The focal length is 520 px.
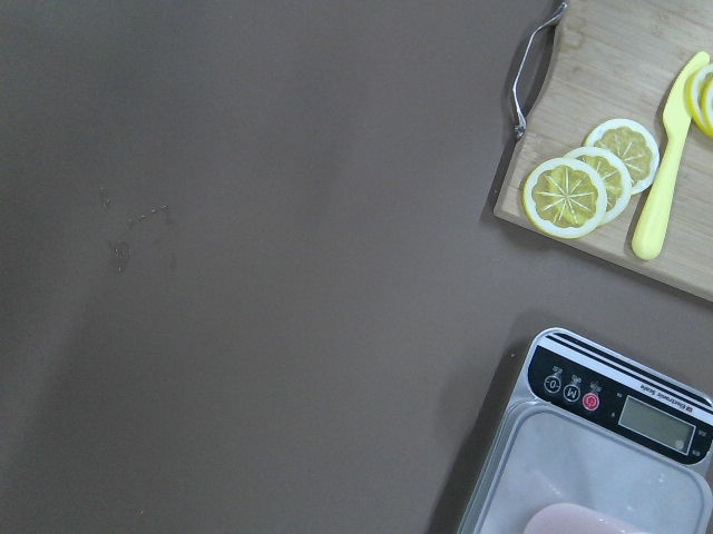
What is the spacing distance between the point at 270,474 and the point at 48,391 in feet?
0.521

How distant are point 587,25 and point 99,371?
17.22 inches

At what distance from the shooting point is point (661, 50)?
399mm

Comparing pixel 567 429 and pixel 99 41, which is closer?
pixel 567 429

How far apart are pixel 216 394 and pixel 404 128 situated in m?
0.235

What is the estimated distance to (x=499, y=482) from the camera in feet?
1.077

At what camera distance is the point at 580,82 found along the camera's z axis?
15.34 inches

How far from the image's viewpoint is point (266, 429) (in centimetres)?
35.5

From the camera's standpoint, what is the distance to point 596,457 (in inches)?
13.20

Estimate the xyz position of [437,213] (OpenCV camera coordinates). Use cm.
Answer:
(5.9, -4.2, 38.3)

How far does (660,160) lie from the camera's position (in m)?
0.384

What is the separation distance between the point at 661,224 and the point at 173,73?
0.371 meters

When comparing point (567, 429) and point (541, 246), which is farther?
point (541, 246)

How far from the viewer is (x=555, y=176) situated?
0.370 metres

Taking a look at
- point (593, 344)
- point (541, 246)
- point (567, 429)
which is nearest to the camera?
point (567, 429)

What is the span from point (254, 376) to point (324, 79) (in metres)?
0.224

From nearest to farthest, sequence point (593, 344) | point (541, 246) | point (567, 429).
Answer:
point (567, 429) < point (593, 344) < point (541, 246)

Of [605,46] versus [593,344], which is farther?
[605,46]

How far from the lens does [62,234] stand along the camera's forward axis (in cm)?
35.9

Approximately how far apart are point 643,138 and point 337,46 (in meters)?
0.239

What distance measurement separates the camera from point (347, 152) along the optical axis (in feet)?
1.256

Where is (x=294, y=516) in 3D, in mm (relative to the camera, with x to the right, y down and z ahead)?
(-42, 167, 350)

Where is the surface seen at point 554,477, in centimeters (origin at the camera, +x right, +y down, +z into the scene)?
(12.6, 13.3, 33.1)
